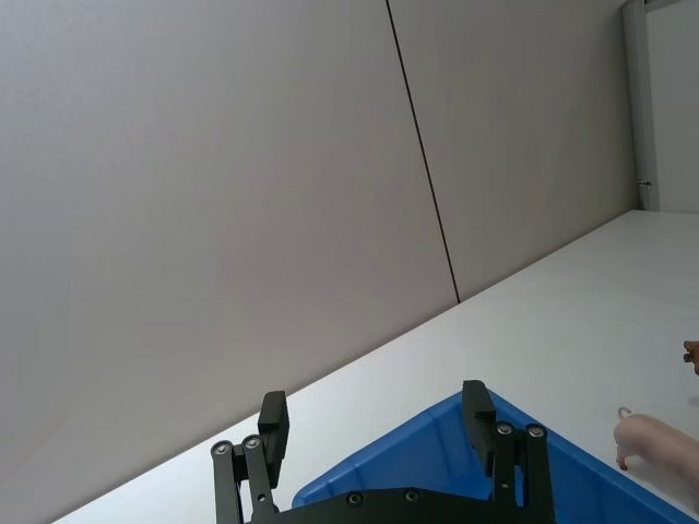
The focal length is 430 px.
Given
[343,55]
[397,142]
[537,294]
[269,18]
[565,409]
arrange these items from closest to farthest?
[565,409]
[269,18]
[343,55]
[397,142]
[537,294]

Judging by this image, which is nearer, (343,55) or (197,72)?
(197,72)

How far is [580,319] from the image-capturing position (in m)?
0.526

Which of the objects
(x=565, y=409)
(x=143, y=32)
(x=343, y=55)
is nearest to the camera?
(x=565, y=409)

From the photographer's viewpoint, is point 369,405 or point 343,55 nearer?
point 369,405

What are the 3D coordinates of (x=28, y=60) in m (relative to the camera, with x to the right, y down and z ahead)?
(-0.295, -0.179, 0.390)

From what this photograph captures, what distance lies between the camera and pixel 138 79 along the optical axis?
1.412ft

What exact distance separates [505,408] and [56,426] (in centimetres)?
44.0

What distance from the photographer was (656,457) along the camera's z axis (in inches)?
11.61

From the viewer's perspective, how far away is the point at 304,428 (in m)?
0.478

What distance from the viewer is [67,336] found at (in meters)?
0.432

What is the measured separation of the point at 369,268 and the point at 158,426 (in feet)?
1.033

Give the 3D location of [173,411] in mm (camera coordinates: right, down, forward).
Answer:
(-204, 178, 490)

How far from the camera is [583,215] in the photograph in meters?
0.740

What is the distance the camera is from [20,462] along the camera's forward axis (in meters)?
0.429

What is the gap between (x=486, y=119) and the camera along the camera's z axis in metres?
0.622

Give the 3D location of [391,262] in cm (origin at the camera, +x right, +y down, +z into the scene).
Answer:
(5.5, 1.0, 59.2)

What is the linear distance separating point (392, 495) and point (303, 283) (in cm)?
42.3

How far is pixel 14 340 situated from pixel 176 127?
0.262 metres

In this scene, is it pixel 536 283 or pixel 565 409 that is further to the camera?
pixel 536 283

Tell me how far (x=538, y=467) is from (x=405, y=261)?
1.524 ft

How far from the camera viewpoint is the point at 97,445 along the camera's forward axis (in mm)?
459

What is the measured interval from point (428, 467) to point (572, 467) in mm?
108
